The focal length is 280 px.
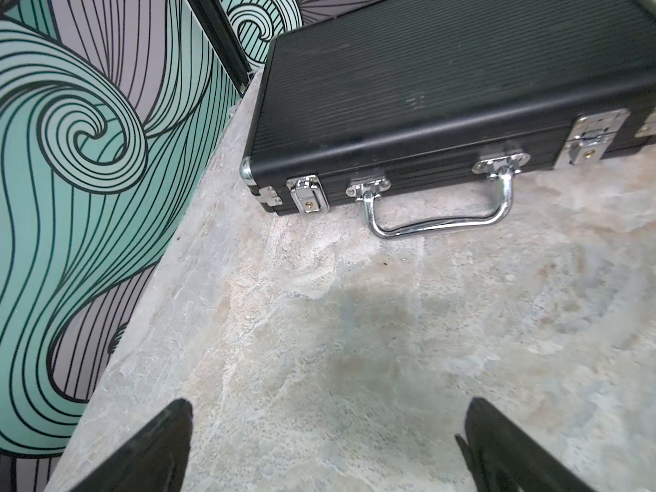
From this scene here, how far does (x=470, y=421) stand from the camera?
91 mm

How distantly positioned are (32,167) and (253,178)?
0.205 m

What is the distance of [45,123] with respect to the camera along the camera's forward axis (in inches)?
10.01

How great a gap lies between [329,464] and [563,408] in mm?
135

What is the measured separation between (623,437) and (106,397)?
35.1cm

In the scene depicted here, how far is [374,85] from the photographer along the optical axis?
223mm

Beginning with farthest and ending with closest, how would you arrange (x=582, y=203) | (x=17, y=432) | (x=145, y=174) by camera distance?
(x=145, y=174)
(x=17, y=432)
(x=582, y=203)

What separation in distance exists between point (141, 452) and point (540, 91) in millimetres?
251

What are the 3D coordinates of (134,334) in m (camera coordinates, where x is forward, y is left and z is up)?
(0.257, 0.182, -0.078)

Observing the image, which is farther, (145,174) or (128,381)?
(145,174)

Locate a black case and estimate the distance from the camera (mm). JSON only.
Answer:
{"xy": [450, 77], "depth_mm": 203}

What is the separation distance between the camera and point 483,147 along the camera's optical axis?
0.189 meters

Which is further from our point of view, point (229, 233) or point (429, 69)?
point (229, 233)

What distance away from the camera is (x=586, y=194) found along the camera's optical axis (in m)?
0.198

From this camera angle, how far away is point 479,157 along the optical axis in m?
0.196

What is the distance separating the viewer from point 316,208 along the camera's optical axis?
0.235 metres

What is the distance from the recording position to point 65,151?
0.267 metres

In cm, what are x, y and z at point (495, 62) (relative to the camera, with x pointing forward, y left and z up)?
(19.8, -11.8, 12.2)
